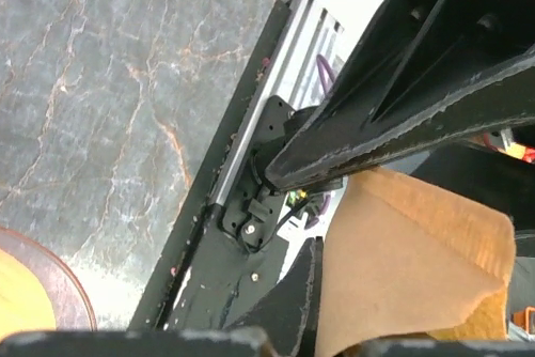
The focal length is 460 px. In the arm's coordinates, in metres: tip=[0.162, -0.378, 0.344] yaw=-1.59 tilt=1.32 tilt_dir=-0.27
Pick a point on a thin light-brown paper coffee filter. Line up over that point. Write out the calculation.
Thin light-brown paper coffee filter: at (420, 249)
Going straight down, the gripper lands at: (45, 308)
Offset right in the picture ≈ -0.013 m, ignoring height (the point only appears right of the landing spot because of the viewpoint)
Offset up in the picture ≈ -0.010 m, ignoring height (the point only appears above the landing spot because of the viewpoint)
Picture right, in the arm's axes = (cos(yaw), sin(yaw)) = (cos(-1.59), sin(-1.59)) = (-0.019, -1.000)
Picture up, in the arm's axes = (-sin(yaw), cos(yaw)) = (1.000, -0.019)
Move = offset right * picture right + offset up * picture up = -0.013 * (-0.019, -1.000) + (-0.010) * (1.000, -0.019) = (-0.010, 0.013) m
Goal = tip + move = (0.162, -0.378) + (-0.010, 0.013) = (0.152, -0.365) m
Length of the move = sqrt((-0.010)^2 + 0.013^2) = 0.016 m
Lined up to begin with (within 0.02 m)? 0.016 < 0.02, so yes
